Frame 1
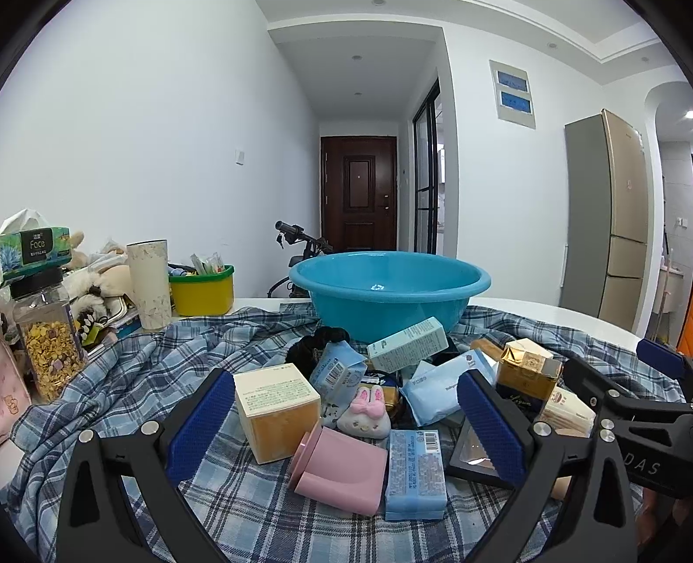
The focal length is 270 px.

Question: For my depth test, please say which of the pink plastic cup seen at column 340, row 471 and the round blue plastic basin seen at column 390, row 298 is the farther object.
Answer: That would be the round blue plastic basin.

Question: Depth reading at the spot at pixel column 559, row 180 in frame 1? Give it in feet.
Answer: Estimated at 4.5 ft.

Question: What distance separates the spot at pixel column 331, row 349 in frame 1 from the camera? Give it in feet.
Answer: I'd estimate 0.8 ft.

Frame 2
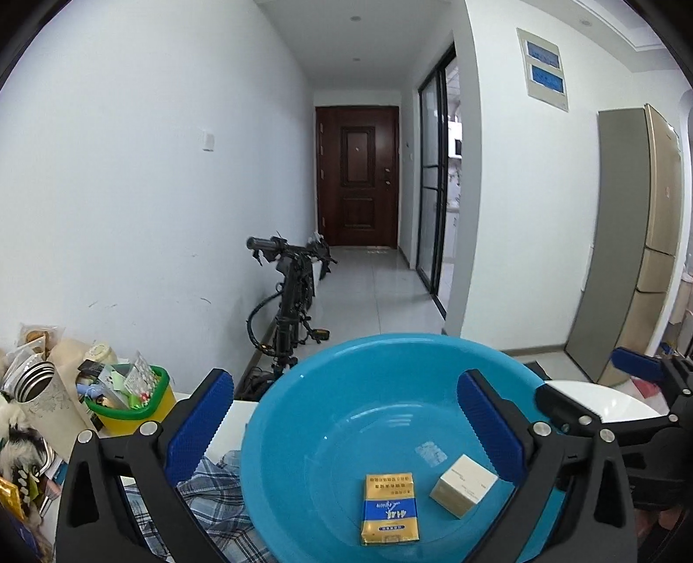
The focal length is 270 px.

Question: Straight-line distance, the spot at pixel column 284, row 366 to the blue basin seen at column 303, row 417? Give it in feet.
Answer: Approximately 2.5 ft.

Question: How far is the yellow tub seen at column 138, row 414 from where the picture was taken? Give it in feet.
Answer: Roughly 0.7 ft.

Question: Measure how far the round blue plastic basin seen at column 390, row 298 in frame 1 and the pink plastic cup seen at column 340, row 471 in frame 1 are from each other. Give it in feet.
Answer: About 0.7 ft apart.

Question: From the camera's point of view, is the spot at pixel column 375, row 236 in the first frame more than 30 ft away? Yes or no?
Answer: no

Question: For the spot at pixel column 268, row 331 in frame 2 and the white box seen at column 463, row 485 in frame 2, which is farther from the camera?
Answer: The spot at pixel column 268, row 331 in frame 2 is the farther one.

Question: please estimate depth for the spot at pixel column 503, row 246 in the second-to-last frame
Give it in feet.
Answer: Around 5.1 ft.

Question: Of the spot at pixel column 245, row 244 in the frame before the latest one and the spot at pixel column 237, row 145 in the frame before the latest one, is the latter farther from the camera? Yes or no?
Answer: no

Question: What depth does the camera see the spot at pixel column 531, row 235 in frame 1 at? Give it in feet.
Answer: Somewhere near 4.9 ft.

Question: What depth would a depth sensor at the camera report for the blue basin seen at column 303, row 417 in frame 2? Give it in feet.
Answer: Approximately 0.9 ft.

